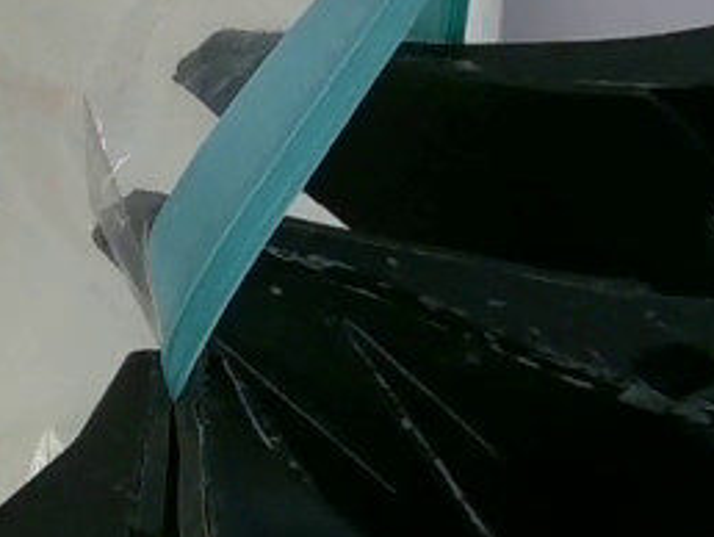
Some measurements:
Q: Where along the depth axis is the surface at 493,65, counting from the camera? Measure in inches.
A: Looks like 7.1 in.
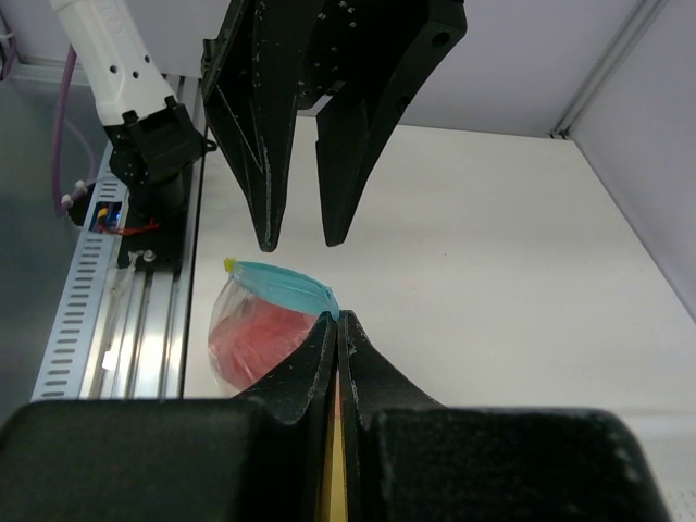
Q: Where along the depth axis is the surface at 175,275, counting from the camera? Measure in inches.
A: Looks like 19.6 in.
